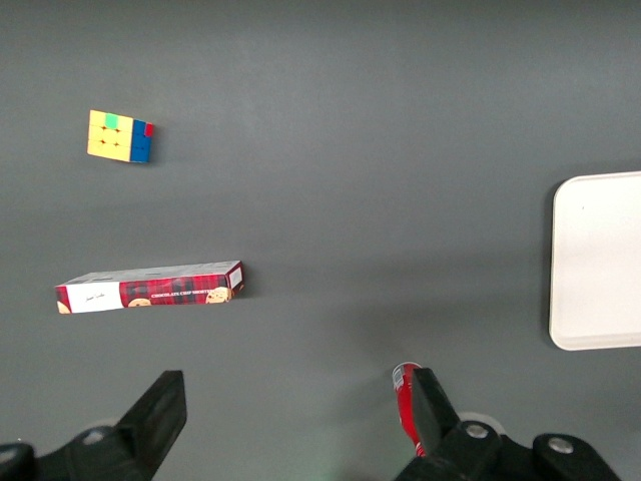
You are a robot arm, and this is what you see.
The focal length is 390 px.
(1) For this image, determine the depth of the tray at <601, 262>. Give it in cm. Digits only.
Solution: 57.8
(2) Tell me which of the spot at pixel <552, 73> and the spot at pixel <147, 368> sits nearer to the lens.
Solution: spot at pixel <552, 73>
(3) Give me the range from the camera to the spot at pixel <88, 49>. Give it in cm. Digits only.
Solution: 53.5
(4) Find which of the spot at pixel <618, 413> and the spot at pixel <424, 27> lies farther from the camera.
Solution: spot at pixel <618, 413>
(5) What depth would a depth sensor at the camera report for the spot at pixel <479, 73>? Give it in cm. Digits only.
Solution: 53.2
